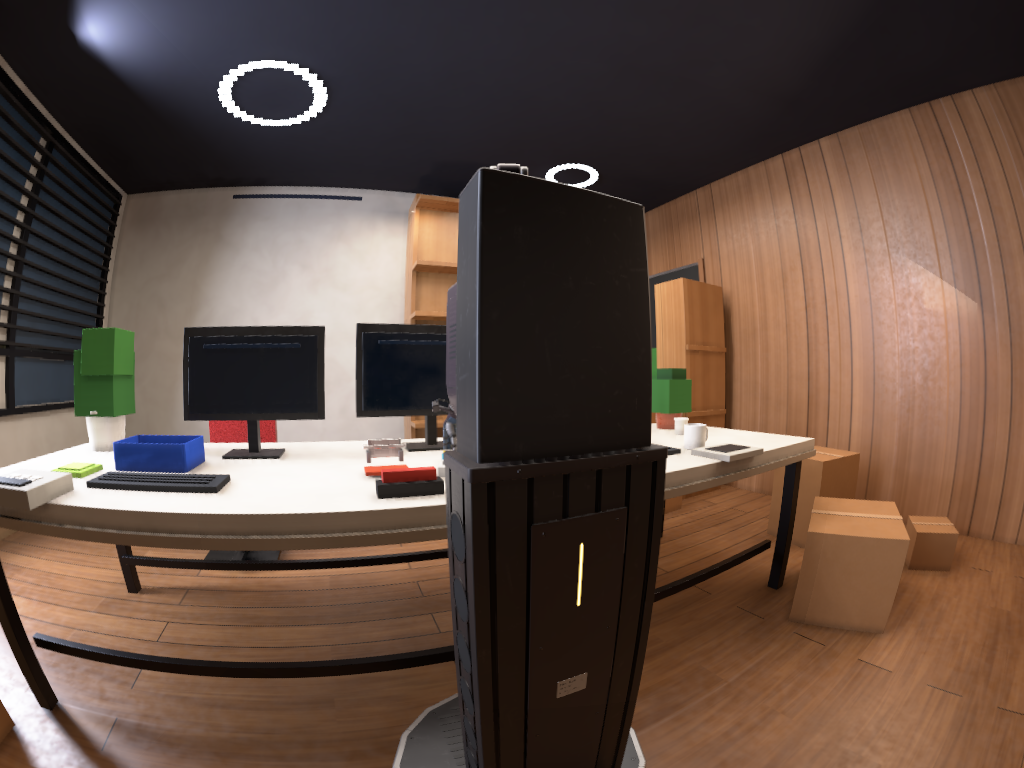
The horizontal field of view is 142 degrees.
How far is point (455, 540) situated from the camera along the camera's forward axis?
17.93 inches

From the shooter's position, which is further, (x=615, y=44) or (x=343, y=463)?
(x=615, y=44)

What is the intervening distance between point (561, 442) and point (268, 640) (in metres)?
1.566

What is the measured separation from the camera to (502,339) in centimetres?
42.4

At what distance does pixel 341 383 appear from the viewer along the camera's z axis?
3.758 meters

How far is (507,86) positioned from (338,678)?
10.804 feet

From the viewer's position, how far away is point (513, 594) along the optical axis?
1.367 ft

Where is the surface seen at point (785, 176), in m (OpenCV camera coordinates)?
(2.355, -1.787, 2.705)

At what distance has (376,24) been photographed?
62.74 inches

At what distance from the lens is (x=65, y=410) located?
2.003 m

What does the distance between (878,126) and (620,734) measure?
150.48 inches

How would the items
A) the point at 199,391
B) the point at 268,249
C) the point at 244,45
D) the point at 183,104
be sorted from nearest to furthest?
the point at 199,391
the point at 244,45
the point at 183,104
the point at 268,249

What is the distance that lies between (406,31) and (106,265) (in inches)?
139.01

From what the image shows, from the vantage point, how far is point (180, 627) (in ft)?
3.622

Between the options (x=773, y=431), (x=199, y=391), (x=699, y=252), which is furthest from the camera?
(x=699, y=252)

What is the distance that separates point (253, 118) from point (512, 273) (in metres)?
3.230

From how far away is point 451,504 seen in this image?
47.4 cm

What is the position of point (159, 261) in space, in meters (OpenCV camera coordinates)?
(-3.510, -1.220, 2.937)

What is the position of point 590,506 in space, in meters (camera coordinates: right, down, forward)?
(0.090, 0.140, 0.454)

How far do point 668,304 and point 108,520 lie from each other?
3.674 metres

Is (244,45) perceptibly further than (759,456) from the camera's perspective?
Yes

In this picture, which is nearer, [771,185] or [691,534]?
[691,534]

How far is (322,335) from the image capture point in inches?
54.47
